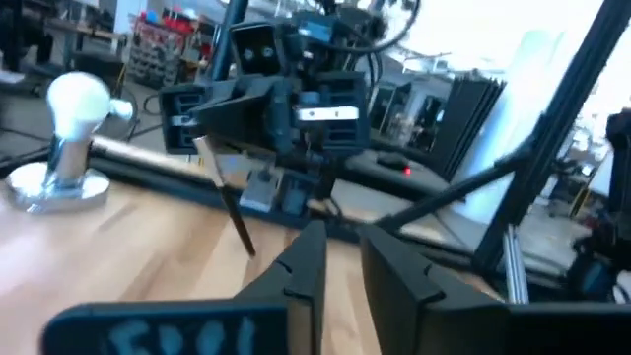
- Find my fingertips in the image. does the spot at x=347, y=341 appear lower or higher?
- lower
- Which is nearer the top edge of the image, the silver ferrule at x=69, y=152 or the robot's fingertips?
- the silver ferrule at x=69, y=152
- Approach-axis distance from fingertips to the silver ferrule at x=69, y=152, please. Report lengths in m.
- approximately 0.259 m
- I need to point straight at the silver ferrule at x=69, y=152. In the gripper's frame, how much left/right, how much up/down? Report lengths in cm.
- left 30.1 cm, down 3.9 cm
